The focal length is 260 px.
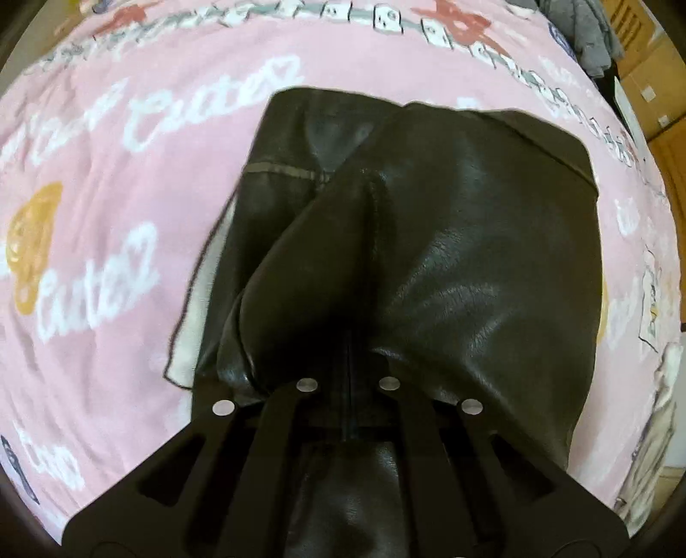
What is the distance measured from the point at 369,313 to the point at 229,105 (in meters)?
0.21

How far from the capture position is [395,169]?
150mm

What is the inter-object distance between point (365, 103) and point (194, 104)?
154mm

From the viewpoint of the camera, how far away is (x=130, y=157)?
0.16m

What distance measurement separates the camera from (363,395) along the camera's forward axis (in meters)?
0.08

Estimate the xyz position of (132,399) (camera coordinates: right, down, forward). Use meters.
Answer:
(-0.149, 0.088, 0.129)

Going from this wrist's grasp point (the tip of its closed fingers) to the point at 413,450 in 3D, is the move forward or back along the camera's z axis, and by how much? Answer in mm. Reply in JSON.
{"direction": "back", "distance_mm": 78}

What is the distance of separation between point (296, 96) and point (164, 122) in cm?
12.2

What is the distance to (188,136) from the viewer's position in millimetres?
172

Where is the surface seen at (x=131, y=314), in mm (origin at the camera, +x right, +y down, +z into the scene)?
(-147, 28, 141)

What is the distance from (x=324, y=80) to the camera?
0.21 metres

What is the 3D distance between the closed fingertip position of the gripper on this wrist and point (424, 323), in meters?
0.04

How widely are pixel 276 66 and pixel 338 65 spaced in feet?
0.21

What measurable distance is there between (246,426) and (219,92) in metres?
0.26

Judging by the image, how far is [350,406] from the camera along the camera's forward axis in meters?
0.08

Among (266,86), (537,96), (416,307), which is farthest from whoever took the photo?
(537,96)

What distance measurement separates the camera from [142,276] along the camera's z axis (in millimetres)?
147

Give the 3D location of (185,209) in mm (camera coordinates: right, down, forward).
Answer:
(-111, -46, 161)

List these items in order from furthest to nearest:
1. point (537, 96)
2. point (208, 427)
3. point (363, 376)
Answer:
point (537, 96)
point (363, 376)
point (208, 427)

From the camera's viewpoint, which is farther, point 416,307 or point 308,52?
point 308,52

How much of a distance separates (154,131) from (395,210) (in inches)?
8.52

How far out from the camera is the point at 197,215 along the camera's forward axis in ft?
0.53

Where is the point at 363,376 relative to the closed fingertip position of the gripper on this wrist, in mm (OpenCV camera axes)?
(7, 0, -43)

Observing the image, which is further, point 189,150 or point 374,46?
point 374,46

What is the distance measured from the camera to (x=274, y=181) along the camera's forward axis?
15.1cm

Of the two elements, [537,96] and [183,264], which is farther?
[537,96]

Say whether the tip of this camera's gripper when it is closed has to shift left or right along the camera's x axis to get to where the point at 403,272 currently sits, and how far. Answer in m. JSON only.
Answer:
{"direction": "right", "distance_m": 0.031}
